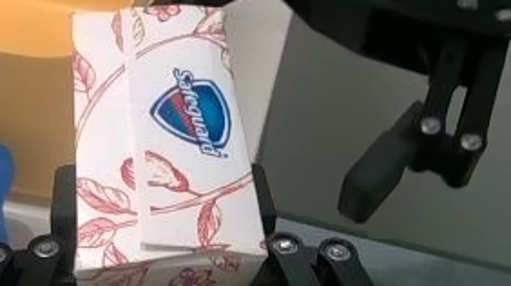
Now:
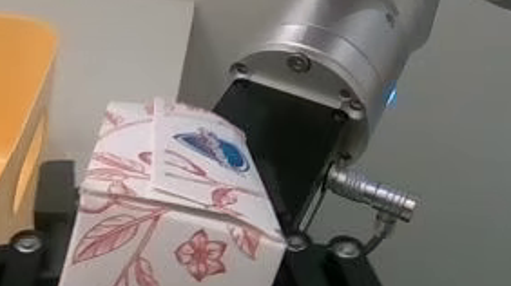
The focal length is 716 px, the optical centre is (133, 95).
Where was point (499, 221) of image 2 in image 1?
out of view
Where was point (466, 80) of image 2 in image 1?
out of view
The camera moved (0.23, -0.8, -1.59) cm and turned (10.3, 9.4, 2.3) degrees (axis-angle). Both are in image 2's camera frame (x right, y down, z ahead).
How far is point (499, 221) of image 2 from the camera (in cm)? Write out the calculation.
In image 1: out of view, so can't triangulate
Depth by eye ≈ 86.2 cm
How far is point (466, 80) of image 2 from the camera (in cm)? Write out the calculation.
In image 1: out of view, so can't triangulate
Depth by eye ≈ 76.8 cm
